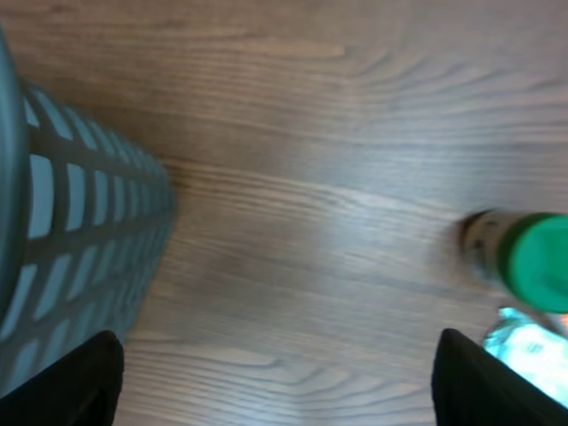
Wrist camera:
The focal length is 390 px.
| estimated depth of pixel column 371, row 382 (cm) | 35.4 |
| pixel column 159, row 329 distance from viewpoint (cm) | 36.2 |
| pixel column 239, row 318 observed depth (cm) | 35.8 |
